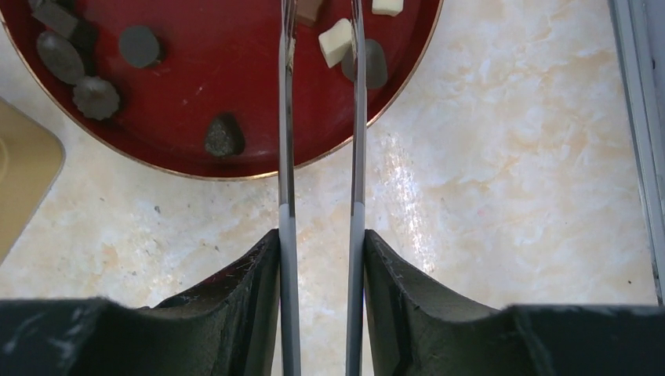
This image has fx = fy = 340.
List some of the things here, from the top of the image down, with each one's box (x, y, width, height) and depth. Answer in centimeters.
- red round tray: [0, 0, 443, 179]; 25.0 cm
- white block: [318, 19, 35, 49]; 22.6 cm
- dark gray stone: [118, 25, 45, 43]; 23.3 cm
- dark gray stone: [341, 39, 47, 50]; 23.4 cm
- beige plastic tray: [0, 100, 64, 163]; 23.3 cm
- dark gray stone: [205, 113, 40, 44]; 24.2 cm

